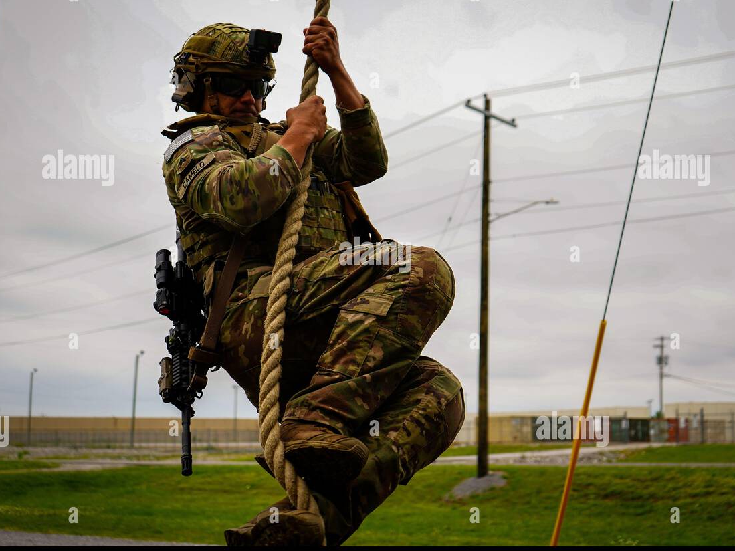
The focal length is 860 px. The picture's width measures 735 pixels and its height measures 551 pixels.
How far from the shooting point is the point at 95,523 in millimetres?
16770

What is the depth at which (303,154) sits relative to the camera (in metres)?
2.93

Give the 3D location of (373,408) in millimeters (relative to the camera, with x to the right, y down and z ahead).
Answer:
(19, 422, 2723)

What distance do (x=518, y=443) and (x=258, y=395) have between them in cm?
5770

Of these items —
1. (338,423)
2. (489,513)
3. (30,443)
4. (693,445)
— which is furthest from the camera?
(30,443)

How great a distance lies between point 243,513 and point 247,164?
18.5 m

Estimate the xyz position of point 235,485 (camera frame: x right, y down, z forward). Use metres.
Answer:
(-4.19, 6.65, 27.10)

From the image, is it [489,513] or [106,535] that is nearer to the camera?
[106,535]

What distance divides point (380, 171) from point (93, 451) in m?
46.2

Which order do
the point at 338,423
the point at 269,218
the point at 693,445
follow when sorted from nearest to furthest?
the point at 338,423 < the point at 269,218 < the point at 693,445

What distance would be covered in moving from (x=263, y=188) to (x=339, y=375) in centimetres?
63

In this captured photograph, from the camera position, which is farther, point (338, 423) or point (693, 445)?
point (693, 445)

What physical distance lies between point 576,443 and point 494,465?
22794mm

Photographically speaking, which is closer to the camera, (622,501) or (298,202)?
(298,202)

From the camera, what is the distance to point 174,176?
2.99 meters

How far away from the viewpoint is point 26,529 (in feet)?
48.3

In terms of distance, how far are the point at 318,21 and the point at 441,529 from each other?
16304mm

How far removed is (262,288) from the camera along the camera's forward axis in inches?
116

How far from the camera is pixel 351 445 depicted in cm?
248

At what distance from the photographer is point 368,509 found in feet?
9.06

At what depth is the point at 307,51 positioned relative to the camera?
3020 mm

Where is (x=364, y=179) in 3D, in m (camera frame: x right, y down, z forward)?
(-0.01, -0.37, 3.30)

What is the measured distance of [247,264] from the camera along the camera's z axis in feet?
10.0
